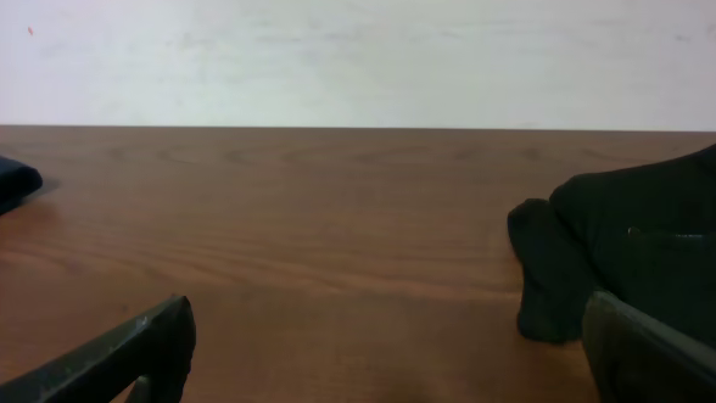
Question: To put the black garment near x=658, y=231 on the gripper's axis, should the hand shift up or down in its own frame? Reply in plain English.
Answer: In gripper coordinates, the vertical direction toward the black garment near x=658, y=231 is down.

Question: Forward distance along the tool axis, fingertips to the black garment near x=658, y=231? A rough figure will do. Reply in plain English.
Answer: The fingertips would come level with the black garment near x=658, y=231 after a forward move of 0.19 m.

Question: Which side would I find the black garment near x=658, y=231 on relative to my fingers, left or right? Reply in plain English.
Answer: With respect to the fingers, the black garment near x=658, y=231 is located on the right.

